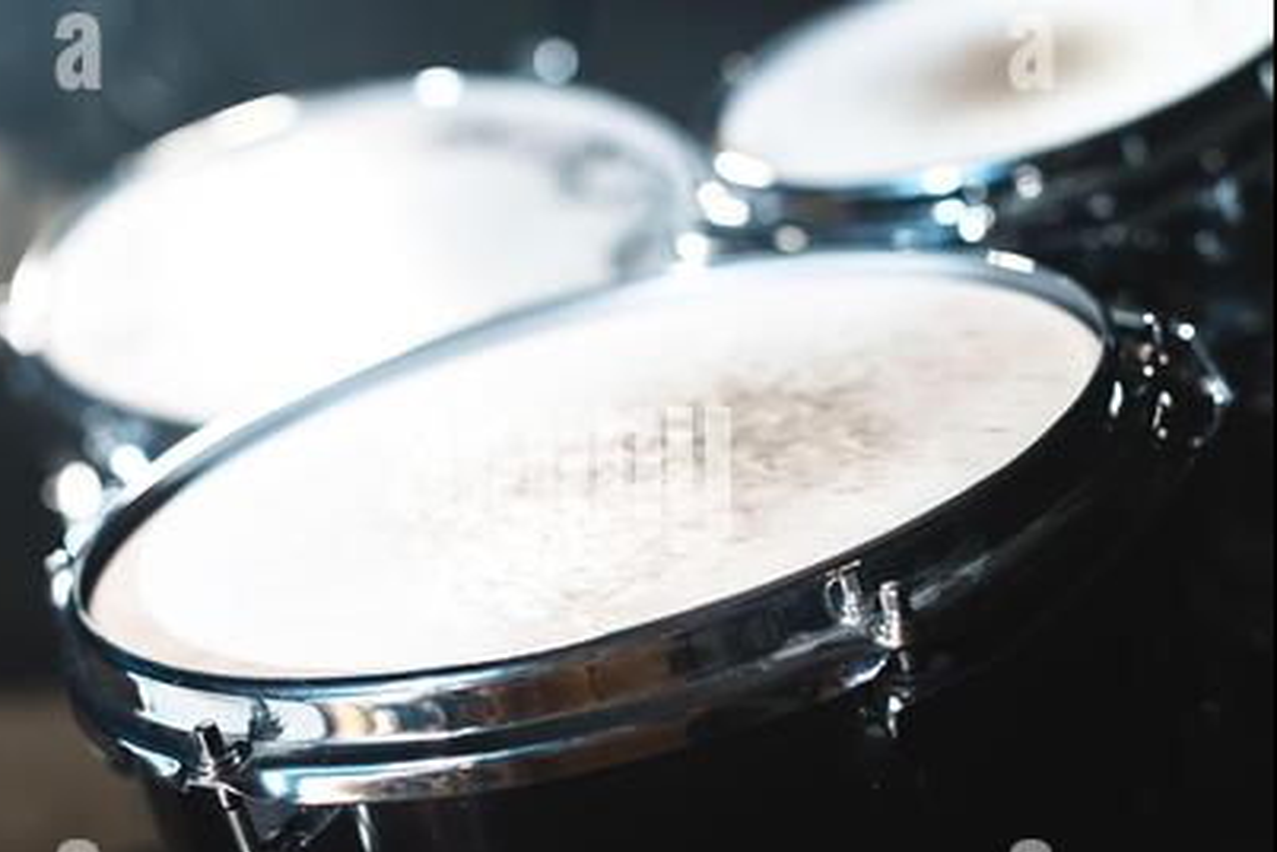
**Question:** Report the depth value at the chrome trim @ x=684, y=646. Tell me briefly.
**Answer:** It's about 103.2 cm away.

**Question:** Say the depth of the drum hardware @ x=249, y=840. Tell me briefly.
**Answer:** Estimated at 108.7 cm.

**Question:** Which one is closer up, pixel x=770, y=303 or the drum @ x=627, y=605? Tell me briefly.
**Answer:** the drum @ x=627, y=605

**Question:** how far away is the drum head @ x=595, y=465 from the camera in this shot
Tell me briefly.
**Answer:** Estimated at 117.6 cm.

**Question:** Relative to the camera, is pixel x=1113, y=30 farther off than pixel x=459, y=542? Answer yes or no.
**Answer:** Yes.

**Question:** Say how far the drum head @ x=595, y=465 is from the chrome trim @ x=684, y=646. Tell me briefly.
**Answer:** Around 15.9 cm.

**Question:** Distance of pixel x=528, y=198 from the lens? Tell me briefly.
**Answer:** Approximately 156.8 cm.

